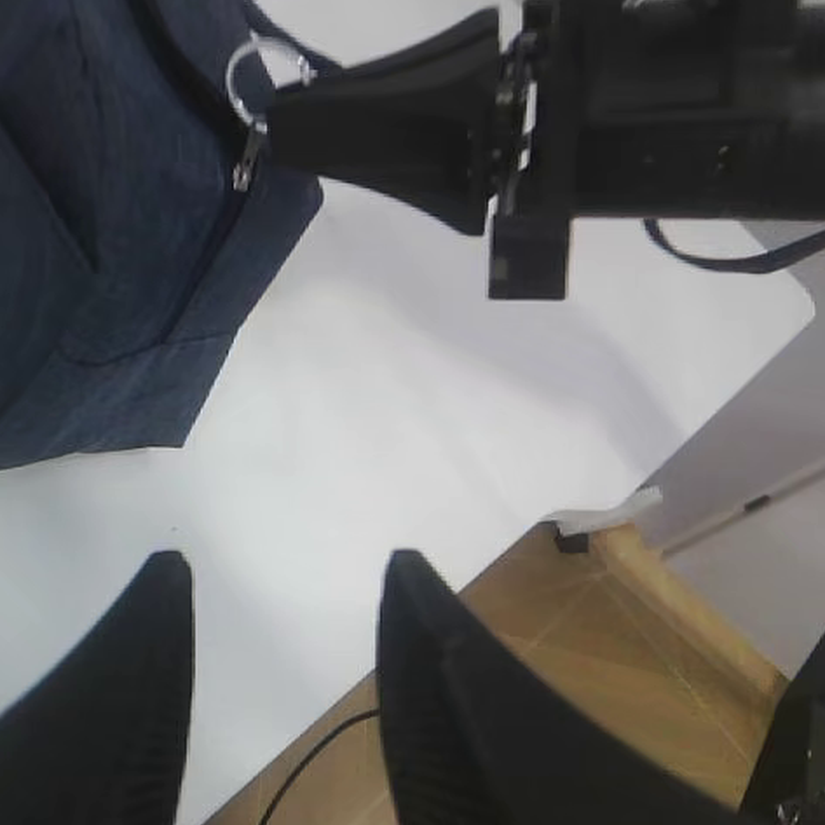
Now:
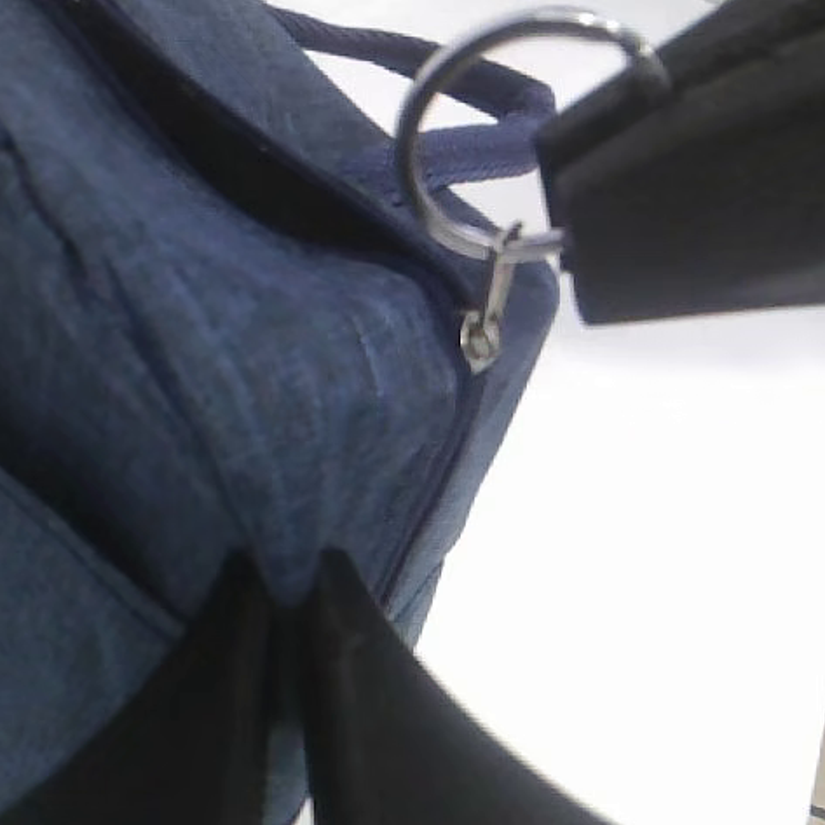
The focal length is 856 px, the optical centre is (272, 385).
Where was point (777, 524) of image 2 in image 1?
[493, 488]
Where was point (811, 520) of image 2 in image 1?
[518, 496]
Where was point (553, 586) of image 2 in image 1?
[325, 458]
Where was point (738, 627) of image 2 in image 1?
[430, 527]
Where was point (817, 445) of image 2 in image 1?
[551, 459]
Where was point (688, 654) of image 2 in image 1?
[389, 526]
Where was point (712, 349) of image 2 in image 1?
[515, 378]
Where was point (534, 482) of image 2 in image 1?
[347, 401]
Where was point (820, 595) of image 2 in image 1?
[496, 535]
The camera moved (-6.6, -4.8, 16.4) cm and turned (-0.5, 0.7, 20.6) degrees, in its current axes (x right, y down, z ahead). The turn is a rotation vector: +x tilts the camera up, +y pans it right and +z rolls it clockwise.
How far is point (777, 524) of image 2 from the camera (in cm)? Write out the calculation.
Match in image 1: (493, 488)
Lens distortion: small
Without the rotation = (493, 488) rotated by (0.5, -0.7, -20.6) degrees = (503, 398)
Parallax in x = 503 − 777 = -274 px
Pixels from centre = 503 − 272 = 231 px
Depth = (focal length × move right − pixels from centre × move ahead) / parallax = (856 × (-6.6) − 231 × 16.4) / (-274) = (-5649.6 − 3788.4) / (-274) = -9438 / (-274) = 34.4 cm
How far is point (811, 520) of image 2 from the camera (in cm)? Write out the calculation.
Match in image 1: (518, 496)
Lens distortion: small
Without the rotation = (518, 496) rotated by (0.5, -0.7, -20.6) degrees = (529, 397)
Parallax in x = 529 − 811 = -282 px
Pixels from centre = 529 − 272 = 257 px
Depth = (focal length × move right − pixels from centre × move ahead) / parallax = (856 × (-6.6) − 257 × 16.4) / (-282) = (-5649.6 − 4214.8) / (-282) = -9864.4 / (-282) = 35.0 cm
